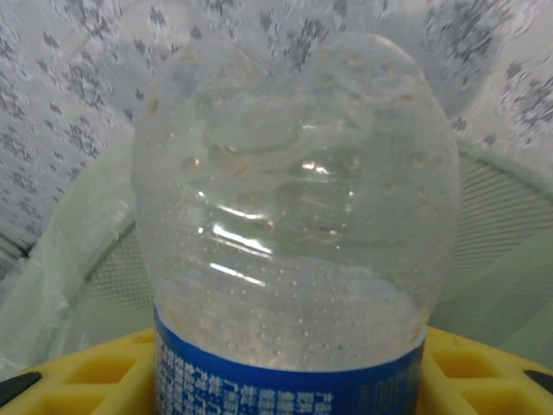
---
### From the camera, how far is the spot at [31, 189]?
0.513 meters.

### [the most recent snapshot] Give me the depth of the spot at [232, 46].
0.274 meters.

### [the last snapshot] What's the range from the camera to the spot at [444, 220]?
0.199 meters.

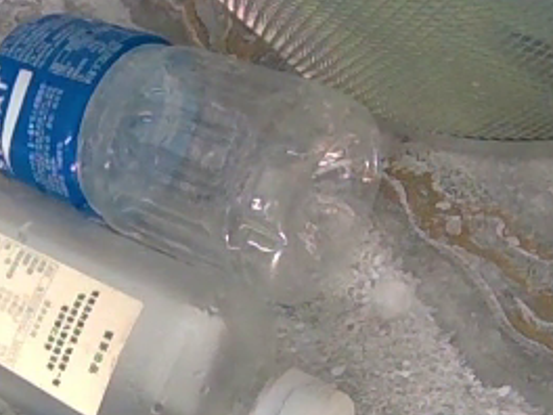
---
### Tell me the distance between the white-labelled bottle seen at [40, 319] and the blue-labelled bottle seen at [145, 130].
0.060 meters.

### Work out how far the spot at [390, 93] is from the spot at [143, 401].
0.103 meters.

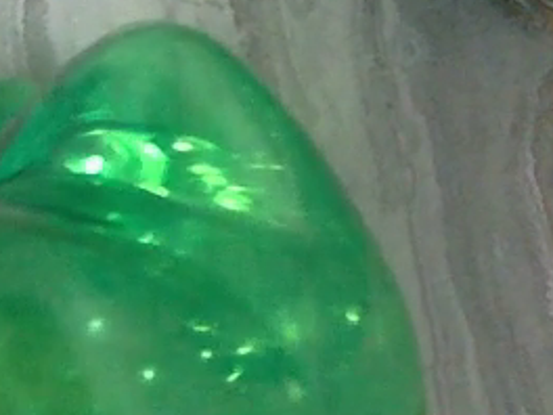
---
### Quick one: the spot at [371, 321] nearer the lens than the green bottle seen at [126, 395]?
No.

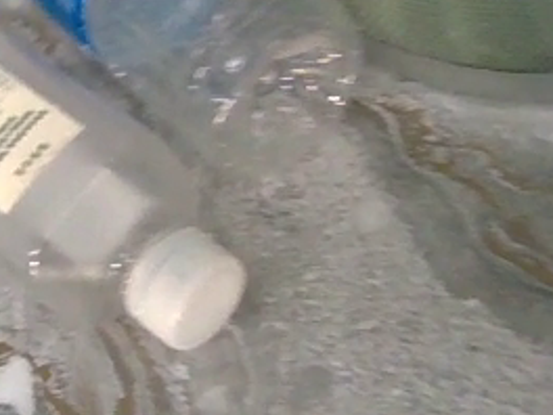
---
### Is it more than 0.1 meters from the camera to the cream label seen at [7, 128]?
Yes.

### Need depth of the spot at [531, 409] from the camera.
0.225 meters.

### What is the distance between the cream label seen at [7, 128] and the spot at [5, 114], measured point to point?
0.006 meters.

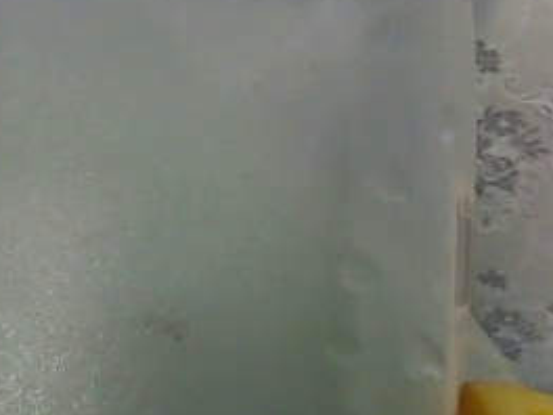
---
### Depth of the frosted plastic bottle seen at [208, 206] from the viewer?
0.090 meters.

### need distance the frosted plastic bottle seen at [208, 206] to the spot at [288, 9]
0.024 meters.

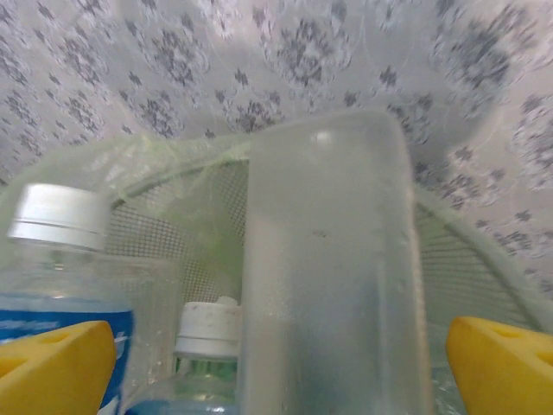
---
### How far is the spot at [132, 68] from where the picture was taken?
0.308 meters.

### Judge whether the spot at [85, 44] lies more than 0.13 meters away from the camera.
Yes.

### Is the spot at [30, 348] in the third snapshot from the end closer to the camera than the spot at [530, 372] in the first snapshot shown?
No.

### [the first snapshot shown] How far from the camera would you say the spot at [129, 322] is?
0.196 meters.

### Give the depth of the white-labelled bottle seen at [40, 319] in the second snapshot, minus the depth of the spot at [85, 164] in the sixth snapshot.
0.037 meters.

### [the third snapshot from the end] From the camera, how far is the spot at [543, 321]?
0.233 meters.

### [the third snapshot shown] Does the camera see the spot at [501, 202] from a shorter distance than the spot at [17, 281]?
No.

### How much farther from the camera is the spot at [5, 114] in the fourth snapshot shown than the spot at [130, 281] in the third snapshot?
0.151 meters.

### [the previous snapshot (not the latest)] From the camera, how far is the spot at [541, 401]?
0.091 meters.

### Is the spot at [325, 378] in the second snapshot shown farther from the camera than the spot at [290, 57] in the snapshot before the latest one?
Yes.

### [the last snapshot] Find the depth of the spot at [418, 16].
0.195 meters.

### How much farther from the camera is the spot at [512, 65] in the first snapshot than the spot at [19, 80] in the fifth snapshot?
0.147 meters.

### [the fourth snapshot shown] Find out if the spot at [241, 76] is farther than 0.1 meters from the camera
Yes.

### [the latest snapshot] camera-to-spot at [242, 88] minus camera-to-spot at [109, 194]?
0.087 meters.

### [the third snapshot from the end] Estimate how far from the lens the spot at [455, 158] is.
0.260 meters.

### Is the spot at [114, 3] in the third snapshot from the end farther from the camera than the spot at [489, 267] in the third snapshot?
Yes.

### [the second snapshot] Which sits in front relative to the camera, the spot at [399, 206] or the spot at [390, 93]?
The spot at [390, 93].

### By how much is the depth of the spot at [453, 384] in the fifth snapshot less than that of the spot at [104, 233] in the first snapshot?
0.099 meters.

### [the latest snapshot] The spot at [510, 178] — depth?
0.260 meters.

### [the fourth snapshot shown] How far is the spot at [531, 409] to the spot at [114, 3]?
0.164 meters.

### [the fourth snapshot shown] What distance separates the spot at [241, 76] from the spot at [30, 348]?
0.114 meters.

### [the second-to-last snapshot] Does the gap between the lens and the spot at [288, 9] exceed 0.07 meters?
Yes.

